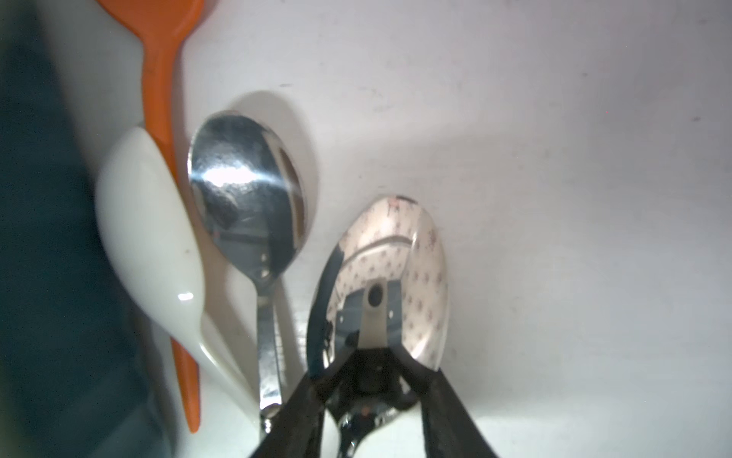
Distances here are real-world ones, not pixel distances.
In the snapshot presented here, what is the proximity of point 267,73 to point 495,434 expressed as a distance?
143 mm

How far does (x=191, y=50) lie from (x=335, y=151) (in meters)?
0.050

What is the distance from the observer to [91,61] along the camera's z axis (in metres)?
0.076

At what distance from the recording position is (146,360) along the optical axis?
95 millimetres

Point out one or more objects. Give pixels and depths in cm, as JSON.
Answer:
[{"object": "steel spoon", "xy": [380, 278], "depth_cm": 7.5}]

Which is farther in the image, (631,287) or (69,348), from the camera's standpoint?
(631,287)

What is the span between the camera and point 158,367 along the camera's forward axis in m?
0.096

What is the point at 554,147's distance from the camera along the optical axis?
0.080 metres

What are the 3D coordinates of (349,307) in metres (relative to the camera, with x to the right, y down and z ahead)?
(-0.005, 0.022, 0.075)

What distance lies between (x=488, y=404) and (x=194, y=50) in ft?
0.488

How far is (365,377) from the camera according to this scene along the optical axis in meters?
0.071

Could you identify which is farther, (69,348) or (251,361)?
(251,361)

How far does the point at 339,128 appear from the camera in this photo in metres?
0.080

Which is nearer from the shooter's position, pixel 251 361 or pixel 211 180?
pixel 211 180

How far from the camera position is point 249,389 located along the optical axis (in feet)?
0.290

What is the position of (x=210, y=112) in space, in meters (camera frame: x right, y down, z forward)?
(-0.048, -0.033, 0.079)

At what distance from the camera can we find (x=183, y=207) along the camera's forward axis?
76 millimetres

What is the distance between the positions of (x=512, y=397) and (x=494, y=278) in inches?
1.75
